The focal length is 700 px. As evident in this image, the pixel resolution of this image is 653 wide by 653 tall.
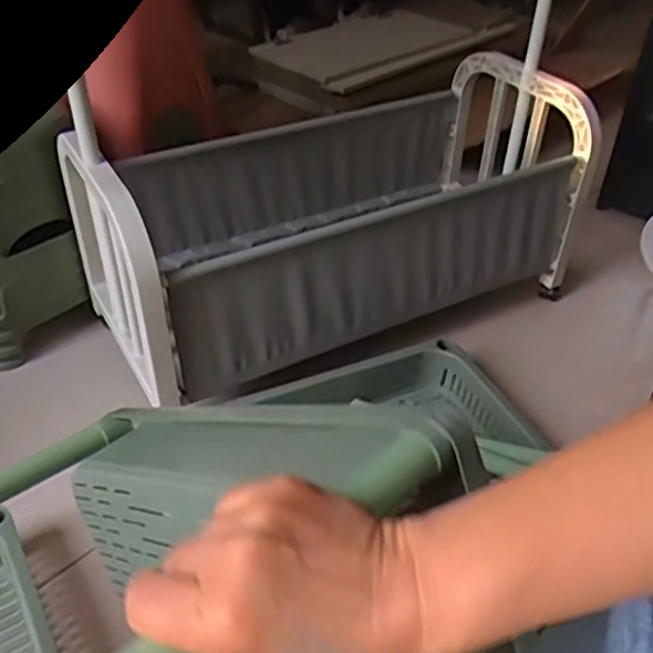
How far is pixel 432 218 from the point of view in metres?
1.00

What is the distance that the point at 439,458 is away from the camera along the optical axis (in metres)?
0.38

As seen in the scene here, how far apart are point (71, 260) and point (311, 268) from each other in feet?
1.48

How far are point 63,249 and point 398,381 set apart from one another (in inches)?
22.83

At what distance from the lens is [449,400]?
1.11m

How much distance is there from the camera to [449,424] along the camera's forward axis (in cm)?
38.0

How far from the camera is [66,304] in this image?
118.9 cm

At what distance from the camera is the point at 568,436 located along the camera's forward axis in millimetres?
1453

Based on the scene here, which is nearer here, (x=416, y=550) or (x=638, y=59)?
(x=416, y=550)

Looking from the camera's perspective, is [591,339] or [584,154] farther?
[591,339]

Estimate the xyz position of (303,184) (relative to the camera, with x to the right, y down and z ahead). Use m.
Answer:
(-0.041, -0.259, 1.270)

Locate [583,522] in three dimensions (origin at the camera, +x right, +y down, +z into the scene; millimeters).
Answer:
(102, 78, 277)

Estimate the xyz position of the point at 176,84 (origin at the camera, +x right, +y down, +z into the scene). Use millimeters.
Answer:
(-257, -414, 1190)

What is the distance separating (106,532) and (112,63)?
766 mm

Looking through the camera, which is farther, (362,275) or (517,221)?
(517,221)

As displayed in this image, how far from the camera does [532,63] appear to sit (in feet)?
3.71

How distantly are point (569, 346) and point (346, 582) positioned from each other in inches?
47.03

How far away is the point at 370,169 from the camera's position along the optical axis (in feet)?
4.36

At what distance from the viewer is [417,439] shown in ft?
1.24

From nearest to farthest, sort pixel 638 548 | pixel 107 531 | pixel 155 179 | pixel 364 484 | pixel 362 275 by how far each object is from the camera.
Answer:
pixel 638 548 < pixel 364 484 < pixel 107 531 < pixel 362 275 < pixel 155 179

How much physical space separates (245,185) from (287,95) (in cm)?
79.9

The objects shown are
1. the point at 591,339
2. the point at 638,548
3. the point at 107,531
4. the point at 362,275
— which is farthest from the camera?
the point at 591,339

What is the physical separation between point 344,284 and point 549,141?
50.5cm
